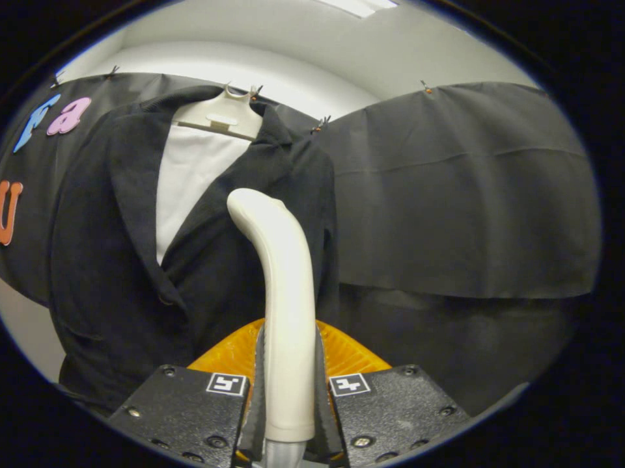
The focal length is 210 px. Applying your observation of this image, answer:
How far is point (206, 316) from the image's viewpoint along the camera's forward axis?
0.592ft

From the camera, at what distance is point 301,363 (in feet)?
0.272

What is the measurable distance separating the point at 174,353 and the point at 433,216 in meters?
0.568

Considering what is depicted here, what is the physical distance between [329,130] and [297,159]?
0.759m

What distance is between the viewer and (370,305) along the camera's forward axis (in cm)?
52.8

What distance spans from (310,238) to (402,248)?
33.1 centimetres

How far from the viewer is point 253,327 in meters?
0.114

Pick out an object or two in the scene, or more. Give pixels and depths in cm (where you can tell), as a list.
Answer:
- white shirt [191, 176]: 20.2 cm
- cream-white garment steamer [281, 280]: 12.0 cm
- pale hanger [220, 113]
- black jacket [120, 272]: 13.6 cm

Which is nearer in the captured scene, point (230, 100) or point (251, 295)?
point (251, 295)

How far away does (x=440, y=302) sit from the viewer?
392 mm

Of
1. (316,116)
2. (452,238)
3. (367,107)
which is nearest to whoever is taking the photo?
(452,238)

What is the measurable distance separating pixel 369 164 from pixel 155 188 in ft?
2.077

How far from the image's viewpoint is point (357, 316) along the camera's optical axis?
54.8cm

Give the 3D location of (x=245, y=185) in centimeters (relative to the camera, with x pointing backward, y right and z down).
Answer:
(-21.5, -7.2, -6.1)

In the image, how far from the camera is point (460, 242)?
380 mm

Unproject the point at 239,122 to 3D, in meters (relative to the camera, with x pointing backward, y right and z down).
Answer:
(-0.255, -0.103, -0.192)

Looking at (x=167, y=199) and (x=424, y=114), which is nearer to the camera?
(x=167, y=199)

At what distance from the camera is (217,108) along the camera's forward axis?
238 millimetres
